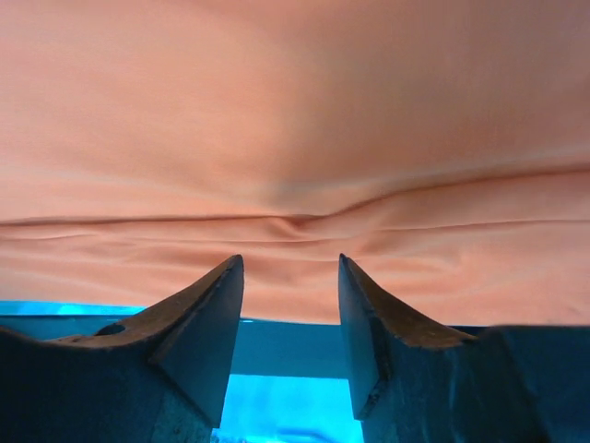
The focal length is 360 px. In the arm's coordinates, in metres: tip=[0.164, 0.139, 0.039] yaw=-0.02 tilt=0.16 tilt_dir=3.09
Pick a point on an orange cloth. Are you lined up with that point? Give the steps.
Orange cloth: pixel (404, 136)
Where the gripper would land: (302, 208)
Error right in the image ≈ 0.037 m
Error up in the image ≈ 0.048 m
Image right, in the arm's axes = (cos(yaw), sin(yaw)) = (cos(-0.02), sin(-0.02)) = (1.000, -0.020)
Image up, in the arm's axes = (-sin(yaw), cos(yaw)) = (0.020, 1.000)
Move = error right × image right + error up × image up = 0.037 × (1.000, -0.020) + 0.048 × (0.020, 1.000) = (0.038, 0.047) m
Goal = tip + move = (0.164, 0.139) + (0.038, 0.047) = (0.202, 0.186) m
Distance to move = √(0.038² + 0.047²) = 0.060 m
Lined up (within 0.02 m)? 0.060 ≥ 0.02, so no
